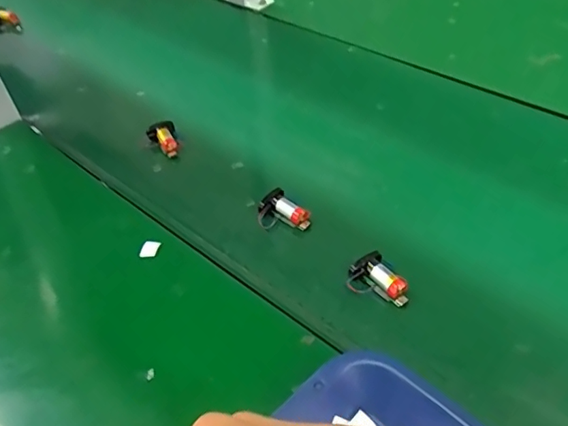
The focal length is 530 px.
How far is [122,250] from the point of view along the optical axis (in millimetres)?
505

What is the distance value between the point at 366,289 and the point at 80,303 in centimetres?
25.2

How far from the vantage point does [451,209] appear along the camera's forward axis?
0.499 meters

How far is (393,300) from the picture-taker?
44.1 centimetres

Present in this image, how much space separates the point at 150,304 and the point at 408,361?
220mm

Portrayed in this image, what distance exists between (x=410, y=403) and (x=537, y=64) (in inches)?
20.30

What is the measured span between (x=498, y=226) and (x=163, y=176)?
0.345 metres

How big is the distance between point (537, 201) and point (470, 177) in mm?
65

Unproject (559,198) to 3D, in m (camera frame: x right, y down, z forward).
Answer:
(0.264, -0.014, 0.509)

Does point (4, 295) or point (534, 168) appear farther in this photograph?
point (534, 168)

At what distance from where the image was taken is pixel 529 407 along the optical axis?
381 millimetres

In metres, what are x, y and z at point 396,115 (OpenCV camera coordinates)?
(0.130, -0.114, 0.619)

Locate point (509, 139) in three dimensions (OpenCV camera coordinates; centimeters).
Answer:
(24.3, -8.0, 57.4)

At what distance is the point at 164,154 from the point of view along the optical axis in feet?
2.014

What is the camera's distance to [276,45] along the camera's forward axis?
2.935 ft

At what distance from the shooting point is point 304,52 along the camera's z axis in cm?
88.3

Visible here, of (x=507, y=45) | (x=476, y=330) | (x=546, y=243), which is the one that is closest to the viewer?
(x=476, y=330)

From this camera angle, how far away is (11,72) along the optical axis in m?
0.820

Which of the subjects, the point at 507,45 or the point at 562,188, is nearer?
the point at 562,188

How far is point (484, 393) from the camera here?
0.386 metres

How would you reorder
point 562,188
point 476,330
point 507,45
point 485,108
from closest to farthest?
1. point 476,330
2. point 562,188
3. point 485,108
4. point 507,45

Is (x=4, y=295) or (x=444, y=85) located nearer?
(x=4, y=295)

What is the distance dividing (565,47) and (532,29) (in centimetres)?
6.1
